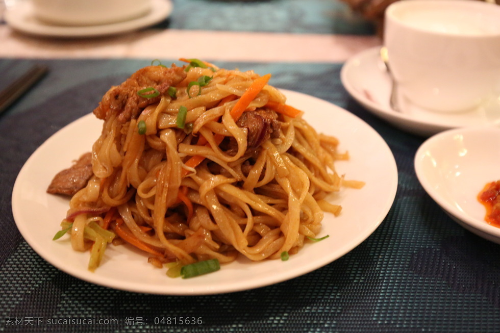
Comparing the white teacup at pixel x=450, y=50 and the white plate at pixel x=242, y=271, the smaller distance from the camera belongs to the white plate.
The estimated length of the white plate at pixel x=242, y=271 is 210 millimeters.
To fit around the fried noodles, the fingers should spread 150 millimeters.
